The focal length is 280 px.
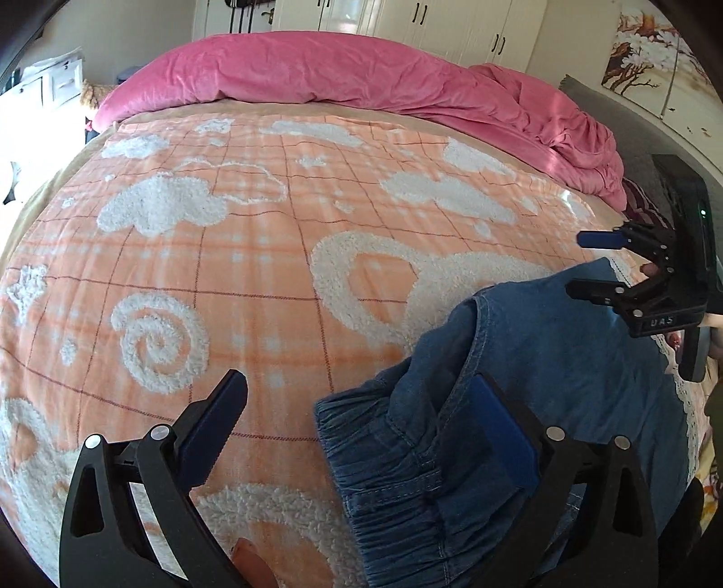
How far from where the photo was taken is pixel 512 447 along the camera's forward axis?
2.71 inches

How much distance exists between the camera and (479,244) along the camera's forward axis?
24.6 centimetres

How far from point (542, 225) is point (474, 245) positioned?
0.167m

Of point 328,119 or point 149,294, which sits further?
point 328,119

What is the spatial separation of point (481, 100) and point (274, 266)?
2.339 feet

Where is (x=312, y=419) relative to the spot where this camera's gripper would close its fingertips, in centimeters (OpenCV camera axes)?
(-2.2, 2.4, -0.7)

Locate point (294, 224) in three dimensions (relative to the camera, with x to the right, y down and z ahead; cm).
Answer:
(-5.0, -5.6, 20.4)

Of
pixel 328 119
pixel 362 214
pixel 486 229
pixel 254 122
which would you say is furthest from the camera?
pixel 328 119

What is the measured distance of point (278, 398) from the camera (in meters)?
0.127

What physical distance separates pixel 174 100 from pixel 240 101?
6.52 inches

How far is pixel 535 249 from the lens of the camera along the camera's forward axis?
270mm

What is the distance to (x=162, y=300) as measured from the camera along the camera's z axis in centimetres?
14.1

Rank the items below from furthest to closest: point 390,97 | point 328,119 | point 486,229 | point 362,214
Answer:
point 390,97
point 328,119
point 486,229
point 362,214

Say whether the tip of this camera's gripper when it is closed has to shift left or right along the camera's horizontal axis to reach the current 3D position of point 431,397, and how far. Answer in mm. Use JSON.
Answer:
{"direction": "right", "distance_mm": 32}

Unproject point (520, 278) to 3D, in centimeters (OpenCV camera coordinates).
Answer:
(15.2, -1.8, 23.0)

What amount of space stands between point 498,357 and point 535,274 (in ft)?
0.521

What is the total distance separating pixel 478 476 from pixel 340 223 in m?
0.197

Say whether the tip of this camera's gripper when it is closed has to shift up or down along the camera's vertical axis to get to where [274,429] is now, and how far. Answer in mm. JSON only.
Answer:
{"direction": "down", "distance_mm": 27}

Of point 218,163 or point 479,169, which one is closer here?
point 218,163

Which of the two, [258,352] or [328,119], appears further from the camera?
[328,119]

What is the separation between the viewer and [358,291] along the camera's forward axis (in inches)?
6.98

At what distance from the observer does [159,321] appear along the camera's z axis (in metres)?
0.133

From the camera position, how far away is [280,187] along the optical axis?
23.6 centimetres

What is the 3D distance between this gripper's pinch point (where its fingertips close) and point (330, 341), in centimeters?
2.9

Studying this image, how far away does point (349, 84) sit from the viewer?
19.10 inches

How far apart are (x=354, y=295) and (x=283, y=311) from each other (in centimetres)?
4.6

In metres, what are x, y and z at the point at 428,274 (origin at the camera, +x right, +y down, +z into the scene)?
(0.052, -0.017, 0.202)
